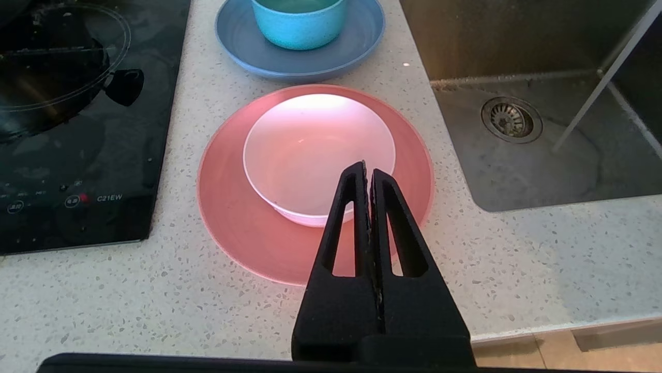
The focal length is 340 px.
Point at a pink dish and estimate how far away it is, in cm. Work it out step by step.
Position in the image: (318, 151)
Edges: (260, 195), (371, 110)
Size in the image = √((371 - 260)² + (195 - 110)²) = 140 px
True size ≈ 10.9 cm
Distance = focal length · true size / size in the image = 340 · 10.9 / 140 = 26.5 cm
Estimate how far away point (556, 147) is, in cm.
57.2
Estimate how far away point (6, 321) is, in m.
0.230
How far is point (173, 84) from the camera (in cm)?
33.4
